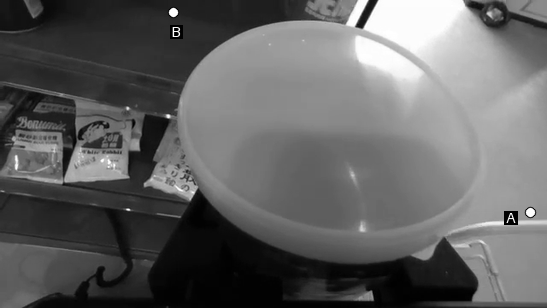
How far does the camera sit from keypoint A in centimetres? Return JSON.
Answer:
{"value_cm": 168.0}
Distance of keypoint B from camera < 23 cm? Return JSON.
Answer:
{"value": false}
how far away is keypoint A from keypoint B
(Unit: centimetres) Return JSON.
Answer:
{"value_cm": 220.3}
